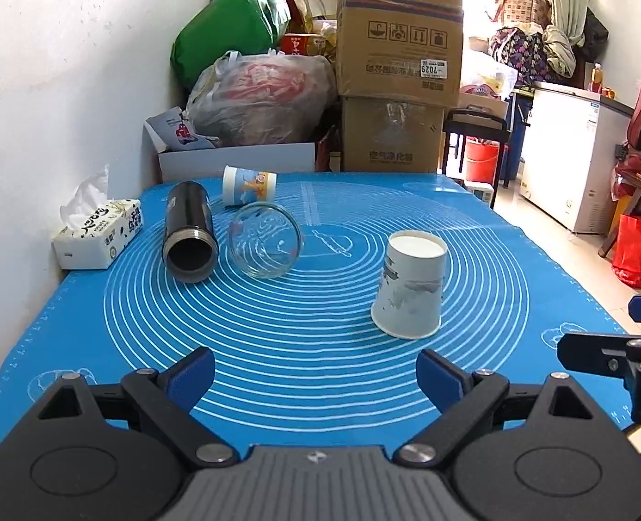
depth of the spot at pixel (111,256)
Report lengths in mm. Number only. 398
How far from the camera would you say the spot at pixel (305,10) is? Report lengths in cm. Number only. 115
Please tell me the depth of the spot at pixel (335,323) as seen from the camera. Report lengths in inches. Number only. 12
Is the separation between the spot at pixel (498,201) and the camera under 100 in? Yes
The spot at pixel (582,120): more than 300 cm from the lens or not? No
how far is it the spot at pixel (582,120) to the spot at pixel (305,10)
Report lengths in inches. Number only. 62
